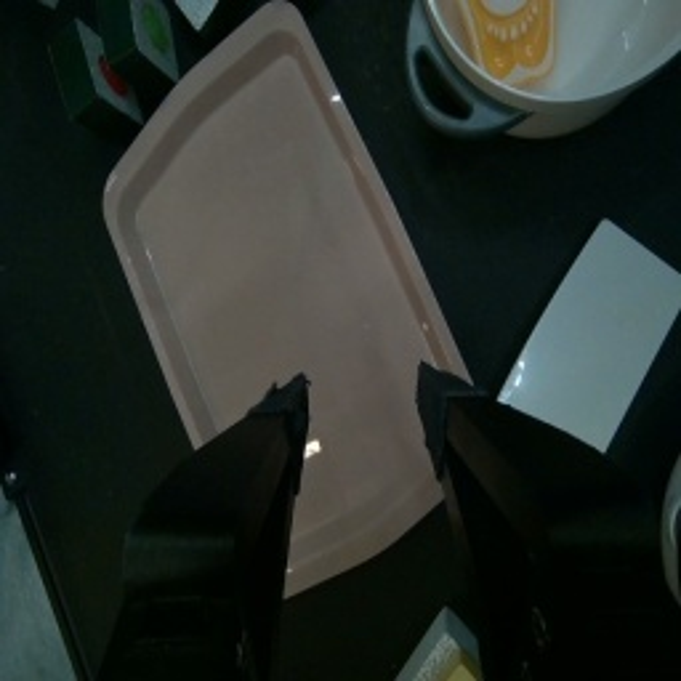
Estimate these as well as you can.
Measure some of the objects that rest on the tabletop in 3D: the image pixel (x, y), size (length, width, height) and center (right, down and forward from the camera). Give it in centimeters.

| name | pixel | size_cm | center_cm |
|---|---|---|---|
| green box | [91, 91] | [3.8, 2.6, 3.6] | [-14.0, -11.0, 24.7] |

